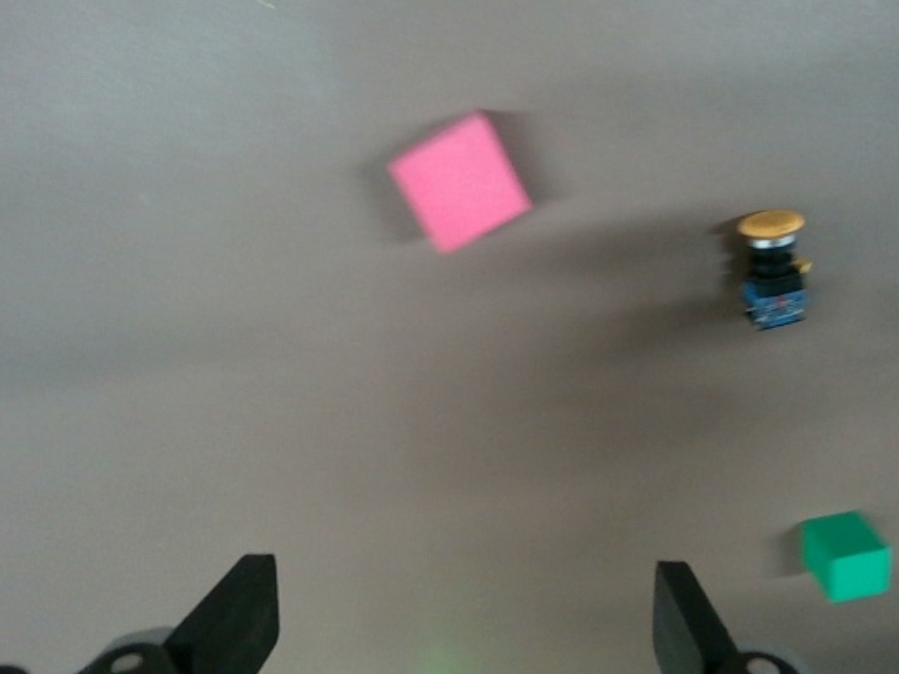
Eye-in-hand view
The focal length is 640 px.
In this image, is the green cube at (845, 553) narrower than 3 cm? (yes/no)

No.

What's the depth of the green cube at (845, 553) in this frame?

The camera is 20.8 in from the green cube at (845, 553).

